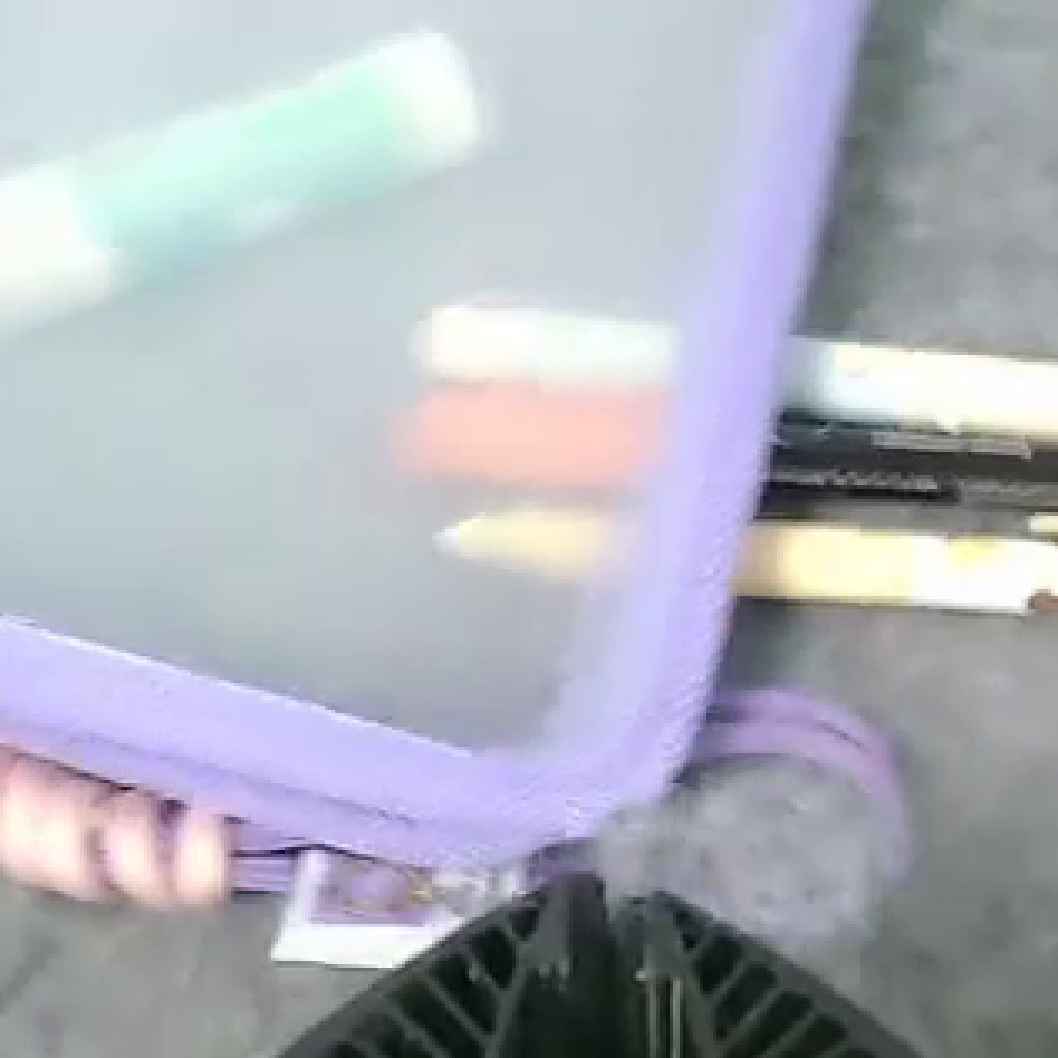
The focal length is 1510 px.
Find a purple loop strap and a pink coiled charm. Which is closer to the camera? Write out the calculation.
Purple loop strap: pixel (808, 768), depth ≈ 21.8 cm
Pink coiled charm: pixel (51, 818), depth ≈ 19.7 cm
Comparison: 19.7 < 21.8
Closer: pink coiled charm
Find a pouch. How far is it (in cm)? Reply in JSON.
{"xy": [299, 380], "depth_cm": 23.5}
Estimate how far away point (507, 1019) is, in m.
0.11
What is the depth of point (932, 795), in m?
0.22
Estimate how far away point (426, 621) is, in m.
0.22
